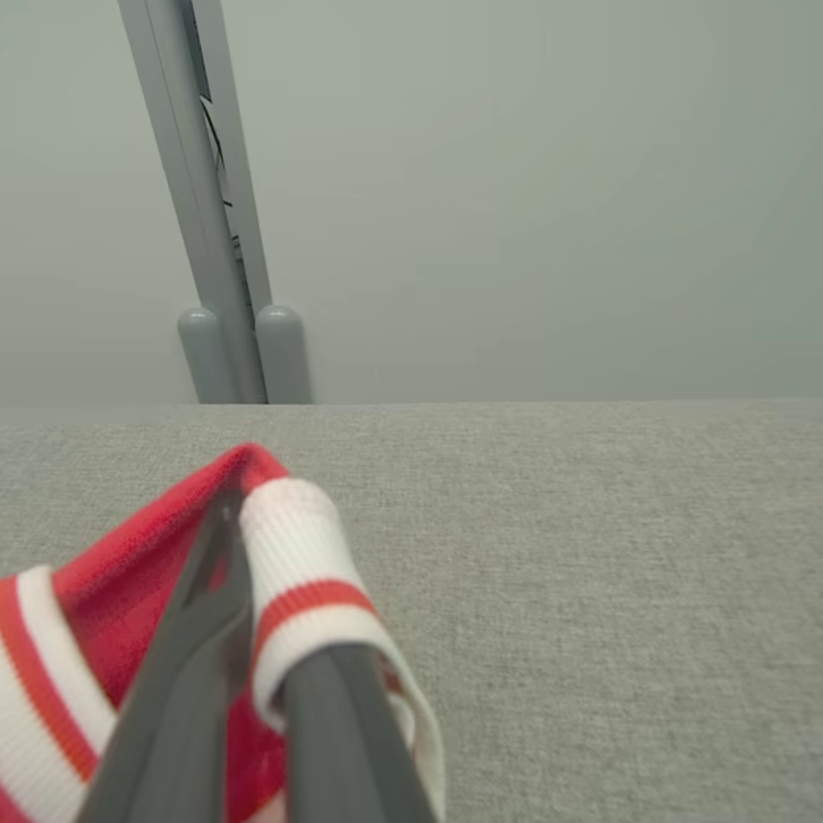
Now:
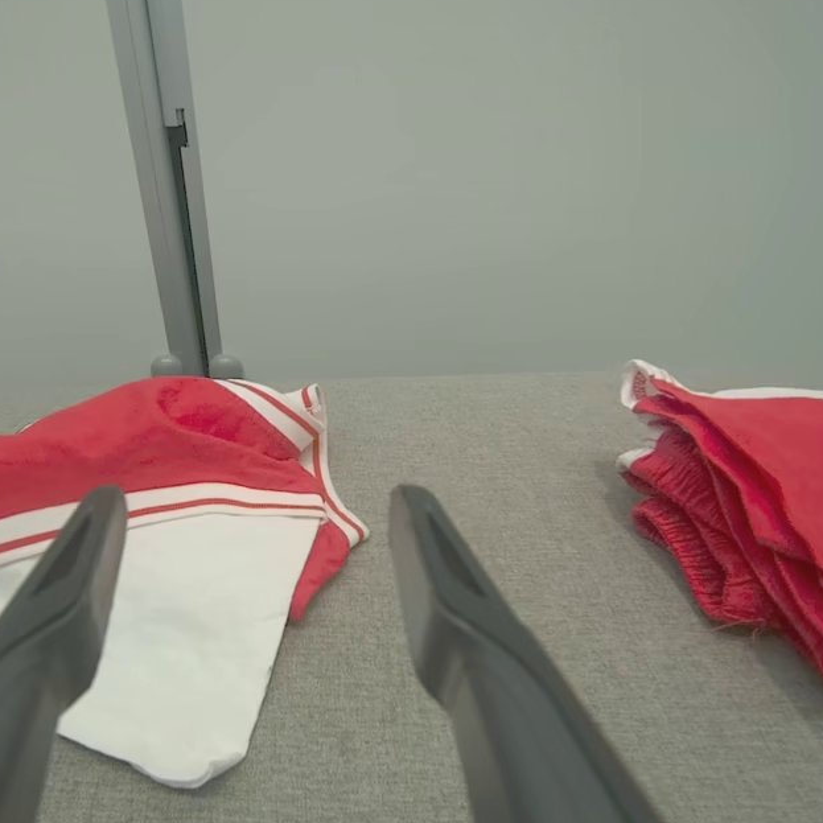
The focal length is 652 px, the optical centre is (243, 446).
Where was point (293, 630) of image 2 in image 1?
out of view
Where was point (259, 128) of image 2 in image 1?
out of view
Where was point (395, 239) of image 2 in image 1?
[539, 113]
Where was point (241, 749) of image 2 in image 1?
out of view
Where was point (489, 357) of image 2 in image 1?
[678, 295]
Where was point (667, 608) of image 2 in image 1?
out of view
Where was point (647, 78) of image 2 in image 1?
out of view
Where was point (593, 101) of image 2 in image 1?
out of view
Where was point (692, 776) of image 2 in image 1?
out of view
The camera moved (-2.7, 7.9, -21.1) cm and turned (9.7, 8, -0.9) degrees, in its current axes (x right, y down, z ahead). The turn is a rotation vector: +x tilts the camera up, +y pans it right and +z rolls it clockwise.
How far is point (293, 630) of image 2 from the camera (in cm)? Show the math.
Match in image 1: out of view, so can't triangulate
Depth by eye ≈ 24.6 cm
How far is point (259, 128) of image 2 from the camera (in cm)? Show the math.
Match in image 1: out of view, so can't triangulate
Depth by eye ≈ 63.3 cm
